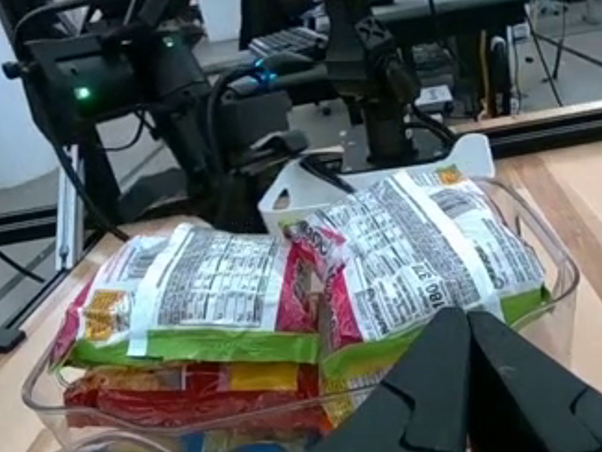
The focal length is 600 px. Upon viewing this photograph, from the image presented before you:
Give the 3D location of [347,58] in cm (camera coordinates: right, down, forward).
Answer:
(5.3, -18.6, 67.1)

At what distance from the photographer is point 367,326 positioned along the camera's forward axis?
0.833 feet

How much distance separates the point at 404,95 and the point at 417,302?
485 millimetres

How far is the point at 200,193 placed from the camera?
515 mm

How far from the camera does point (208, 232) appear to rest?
1.118 feet

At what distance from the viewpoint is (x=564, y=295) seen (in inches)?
9.78

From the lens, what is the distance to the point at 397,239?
0.943 ft

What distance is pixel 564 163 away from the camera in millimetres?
656

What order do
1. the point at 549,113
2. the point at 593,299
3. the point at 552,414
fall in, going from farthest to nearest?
the point at 549,113 → the point at 593,299 → the point at 552,414

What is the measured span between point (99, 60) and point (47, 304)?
0.263 metres

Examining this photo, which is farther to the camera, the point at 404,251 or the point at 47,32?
the point at 47,32

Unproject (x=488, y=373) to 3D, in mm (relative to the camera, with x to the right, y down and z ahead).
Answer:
(25, 20, 78)

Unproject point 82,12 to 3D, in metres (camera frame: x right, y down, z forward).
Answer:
(-0.189, -0.190, 0.579)

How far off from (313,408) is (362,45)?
47.3cm

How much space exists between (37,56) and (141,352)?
0.936 feet

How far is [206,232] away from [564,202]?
38.4cm

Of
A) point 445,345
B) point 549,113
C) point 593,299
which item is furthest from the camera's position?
point 549,113

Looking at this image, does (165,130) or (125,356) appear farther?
(165,130)

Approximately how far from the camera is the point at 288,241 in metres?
0.339

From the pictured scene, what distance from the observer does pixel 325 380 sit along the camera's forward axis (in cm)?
26.8

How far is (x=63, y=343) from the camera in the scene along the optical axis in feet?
0.936

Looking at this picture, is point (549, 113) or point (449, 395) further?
point (549, 113)

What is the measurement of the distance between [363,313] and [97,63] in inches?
12.88
